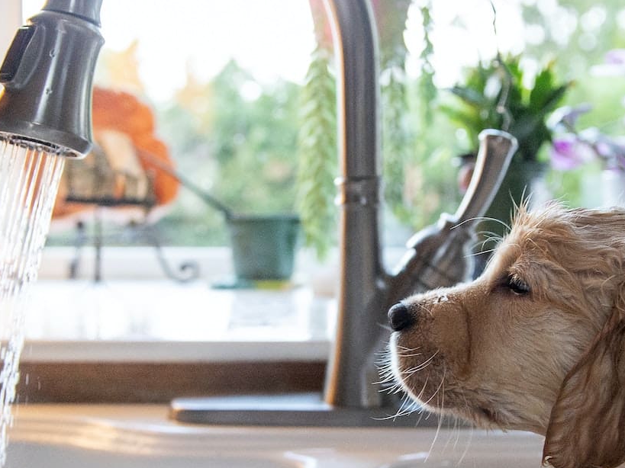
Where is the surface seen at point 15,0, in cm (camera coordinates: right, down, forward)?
(-44, -34, 185)

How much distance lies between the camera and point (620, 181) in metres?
1.47

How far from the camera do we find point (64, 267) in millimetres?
1832

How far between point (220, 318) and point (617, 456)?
29.3 inches

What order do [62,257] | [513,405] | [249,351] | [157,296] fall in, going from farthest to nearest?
[62,257]
[157,296]
[249,351]
[513,405]

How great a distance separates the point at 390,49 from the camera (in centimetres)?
154

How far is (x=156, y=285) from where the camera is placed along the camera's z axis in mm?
1751

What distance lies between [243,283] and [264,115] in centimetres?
34

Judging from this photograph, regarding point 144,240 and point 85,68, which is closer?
point 85,68

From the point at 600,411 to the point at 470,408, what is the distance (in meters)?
0.11

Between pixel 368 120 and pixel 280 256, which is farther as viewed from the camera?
pixel 280 256

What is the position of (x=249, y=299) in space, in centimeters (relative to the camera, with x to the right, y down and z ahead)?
(-8, 8, 151)

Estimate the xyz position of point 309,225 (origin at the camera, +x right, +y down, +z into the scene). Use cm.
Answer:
(0, -1, 160)

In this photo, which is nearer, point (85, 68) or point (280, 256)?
point (85, 68)

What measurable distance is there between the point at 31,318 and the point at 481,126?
0.57m

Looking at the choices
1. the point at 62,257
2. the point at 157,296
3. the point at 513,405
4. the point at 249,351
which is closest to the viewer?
the point at 513,405

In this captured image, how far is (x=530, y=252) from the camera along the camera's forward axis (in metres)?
0.71

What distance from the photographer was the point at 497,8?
4.67 feet

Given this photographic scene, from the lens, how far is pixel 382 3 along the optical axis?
5.05ft

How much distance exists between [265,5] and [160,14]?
0.16 meters

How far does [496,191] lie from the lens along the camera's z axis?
40.3 inches

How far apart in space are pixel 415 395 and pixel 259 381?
0.40 meters

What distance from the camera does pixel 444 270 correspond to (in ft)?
3.23
